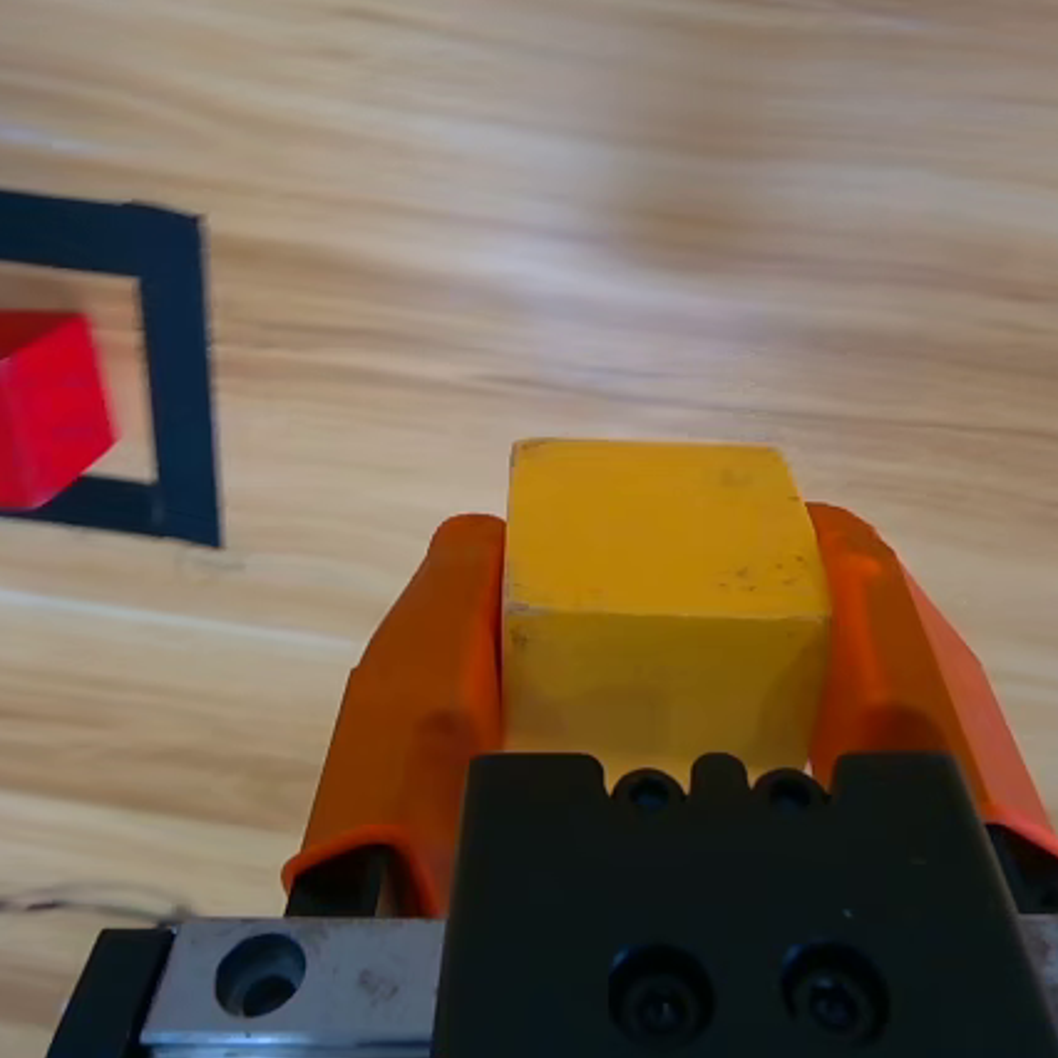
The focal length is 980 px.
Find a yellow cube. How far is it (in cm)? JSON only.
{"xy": [666, 597], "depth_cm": 12.6}
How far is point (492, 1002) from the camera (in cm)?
6.6
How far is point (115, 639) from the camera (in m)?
0.316
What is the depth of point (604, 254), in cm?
24.7
